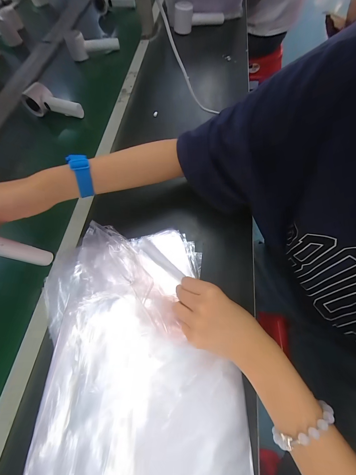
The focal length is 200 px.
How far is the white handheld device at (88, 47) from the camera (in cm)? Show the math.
Endpoints: (69, 53), (117, 38)
Actual size ≈ 15.7 cm
Apparent size = √((117 − 69)² + (53 − 38)²) = 50 px
Distance from the camera = focal length × actual size / apparent size = 200 × 15.7 / 50 = 62.8 cm
